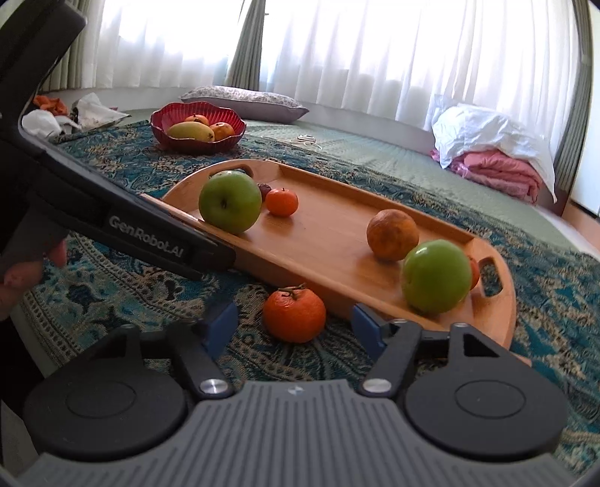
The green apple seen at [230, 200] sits 225 mm from the camera.
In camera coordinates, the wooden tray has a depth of 266 mm.
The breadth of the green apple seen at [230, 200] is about 55 mm.
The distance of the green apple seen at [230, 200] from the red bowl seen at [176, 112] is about 508 mm.
